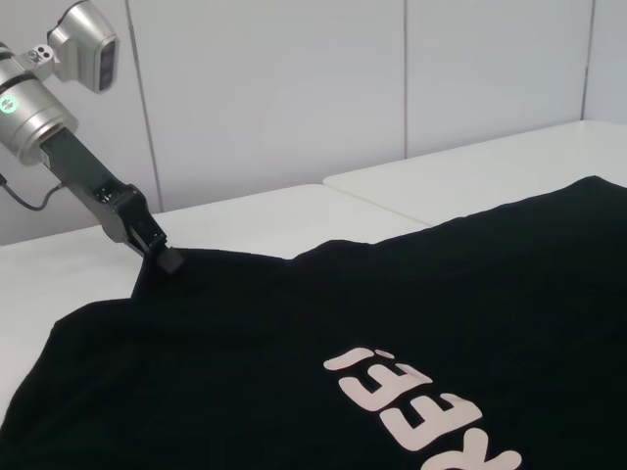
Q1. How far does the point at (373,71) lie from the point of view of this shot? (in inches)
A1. I'd estimate 36.2 inches.

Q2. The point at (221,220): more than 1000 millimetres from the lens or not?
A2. Nope.

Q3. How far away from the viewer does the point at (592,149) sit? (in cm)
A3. Close to 94.7 centimetres.

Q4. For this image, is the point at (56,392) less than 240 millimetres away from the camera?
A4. Nope.

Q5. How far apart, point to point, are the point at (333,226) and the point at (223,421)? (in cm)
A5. Somewhere around 35.5 centimetres.

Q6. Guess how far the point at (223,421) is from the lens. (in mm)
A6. Somewhere near 352 millimetres.

